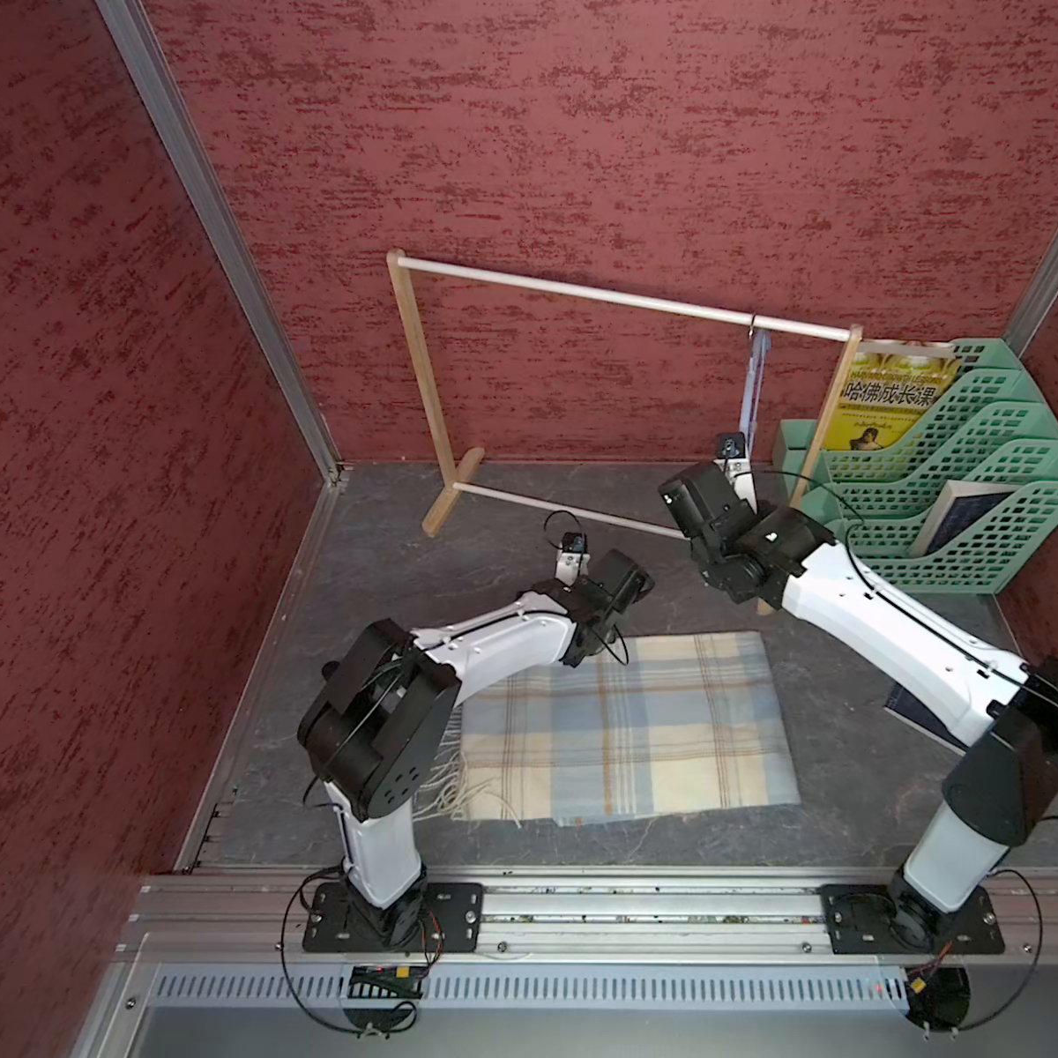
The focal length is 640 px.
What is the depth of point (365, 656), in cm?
50.2
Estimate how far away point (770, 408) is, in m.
1.171
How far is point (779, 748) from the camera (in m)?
0.875
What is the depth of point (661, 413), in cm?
117.6
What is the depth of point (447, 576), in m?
1.075
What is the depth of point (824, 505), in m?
1.124
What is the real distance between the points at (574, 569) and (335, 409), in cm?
62.9
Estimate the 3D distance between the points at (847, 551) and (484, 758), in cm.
55.9
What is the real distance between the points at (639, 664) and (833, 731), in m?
0.291
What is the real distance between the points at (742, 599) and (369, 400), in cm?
82.5
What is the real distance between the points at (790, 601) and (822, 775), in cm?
43.6
